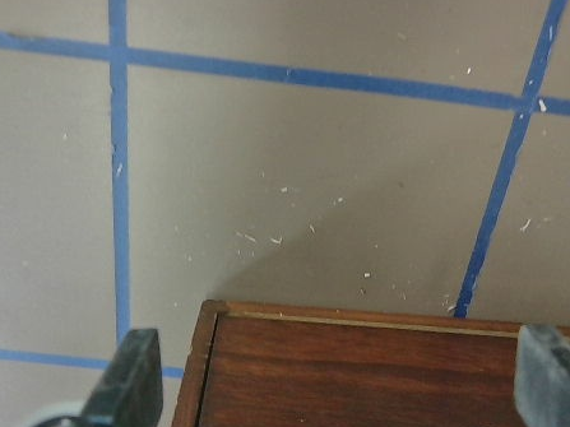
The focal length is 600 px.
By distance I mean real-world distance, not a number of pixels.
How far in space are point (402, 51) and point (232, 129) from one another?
109mm

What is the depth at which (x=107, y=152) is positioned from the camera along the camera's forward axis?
14.55 inches

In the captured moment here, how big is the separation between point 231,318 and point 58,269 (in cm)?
12.5

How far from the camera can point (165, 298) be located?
42.4 centimetres

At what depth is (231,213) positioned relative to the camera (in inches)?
15.28

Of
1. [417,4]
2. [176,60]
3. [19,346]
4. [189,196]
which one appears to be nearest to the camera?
[417,4]

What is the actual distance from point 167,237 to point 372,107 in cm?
16.0

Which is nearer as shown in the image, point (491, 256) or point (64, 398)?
point (491, 256)

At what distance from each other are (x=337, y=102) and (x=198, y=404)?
0.19m

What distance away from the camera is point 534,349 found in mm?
131

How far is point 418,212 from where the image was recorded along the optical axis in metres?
0.38

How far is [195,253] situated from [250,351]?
75 mm

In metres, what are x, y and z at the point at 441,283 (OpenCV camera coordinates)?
(0.107, 0.048, 0.410)

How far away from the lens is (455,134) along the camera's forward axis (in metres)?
0.35

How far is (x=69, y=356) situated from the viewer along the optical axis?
45.3 cm

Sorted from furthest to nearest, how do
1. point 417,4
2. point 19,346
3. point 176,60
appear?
1. point 19,346
2. point 176,60
3. point 417,4

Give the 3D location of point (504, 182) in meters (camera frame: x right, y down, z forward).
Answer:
(0.137, -0.019, 0.370)

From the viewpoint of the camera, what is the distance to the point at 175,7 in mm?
324

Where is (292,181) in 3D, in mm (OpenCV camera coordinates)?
(5, -20, 375)

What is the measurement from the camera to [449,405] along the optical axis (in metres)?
0.35

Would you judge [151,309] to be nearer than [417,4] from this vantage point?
No

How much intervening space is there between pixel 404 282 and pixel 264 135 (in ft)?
0.47

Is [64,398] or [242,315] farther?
[64,398]
